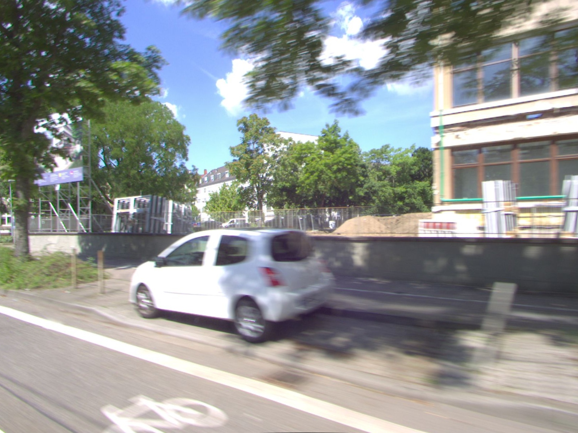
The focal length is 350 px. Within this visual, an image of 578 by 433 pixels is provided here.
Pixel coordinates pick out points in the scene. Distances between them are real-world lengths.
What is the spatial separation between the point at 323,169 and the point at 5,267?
28734 mm

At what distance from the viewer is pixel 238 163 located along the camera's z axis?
43.2m

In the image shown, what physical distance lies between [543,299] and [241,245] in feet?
17.8

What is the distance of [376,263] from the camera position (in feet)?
28.0

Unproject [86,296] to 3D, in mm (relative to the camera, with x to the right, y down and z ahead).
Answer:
(-4200, 1587, 7508)

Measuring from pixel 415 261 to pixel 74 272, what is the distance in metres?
7.87

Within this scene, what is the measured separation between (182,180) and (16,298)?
33.6 m

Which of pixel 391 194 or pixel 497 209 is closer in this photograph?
pixel 497 209

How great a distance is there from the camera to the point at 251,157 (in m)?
43.9

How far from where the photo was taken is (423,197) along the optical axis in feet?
216

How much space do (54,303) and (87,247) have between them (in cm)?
979

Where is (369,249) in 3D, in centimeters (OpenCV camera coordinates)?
(198, 78, 863)

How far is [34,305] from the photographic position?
284 inches

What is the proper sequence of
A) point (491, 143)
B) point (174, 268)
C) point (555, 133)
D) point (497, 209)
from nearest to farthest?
1. point (174, 268)
2. point (497, 209)
3. point (555, 133)
4. point (491, 143)

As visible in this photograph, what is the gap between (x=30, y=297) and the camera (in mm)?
7879

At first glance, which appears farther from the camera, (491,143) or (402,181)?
(402,181)

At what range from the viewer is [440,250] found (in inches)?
303

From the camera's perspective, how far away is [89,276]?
9451 mm

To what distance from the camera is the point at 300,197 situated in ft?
167

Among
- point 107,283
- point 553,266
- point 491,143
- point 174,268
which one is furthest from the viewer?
point 491,143

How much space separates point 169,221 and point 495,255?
14.7 meters

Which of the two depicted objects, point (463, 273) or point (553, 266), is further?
point (463, 273)

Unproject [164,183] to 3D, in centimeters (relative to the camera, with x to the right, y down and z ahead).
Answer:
(-1193, -303, 3484)
